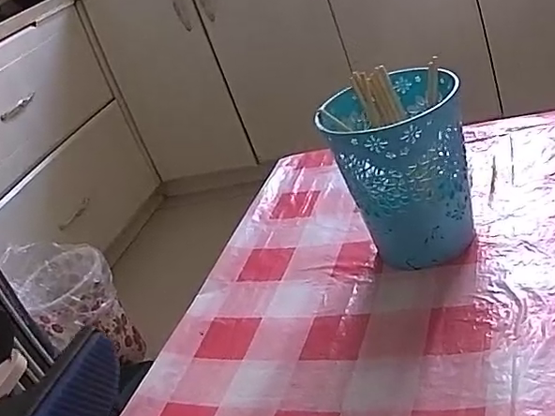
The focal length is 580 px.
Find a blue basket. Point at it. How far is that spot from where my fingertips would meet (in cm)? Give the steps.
Where the fingertips would meet: at (358, 329), depth ≈ 12.9 cm
Blue basket: at (407, 175), depth ≈ 48.5 cm
Ahead = object depth - fingertip depth = 48.5 - 12.9 = 35.6 cm
Right of the fingertips ≈ 4.4 cm
Down from the fingertips ≈ -3.3 cm
Total distance = √(ahead² + right² + down²) = √(35.6² + 4.4² + (-3.3)²) = 36.0 cm
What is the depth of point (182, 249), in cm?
158.0
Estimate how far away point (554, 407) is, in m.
0.35
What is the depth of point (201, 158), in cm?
177.9
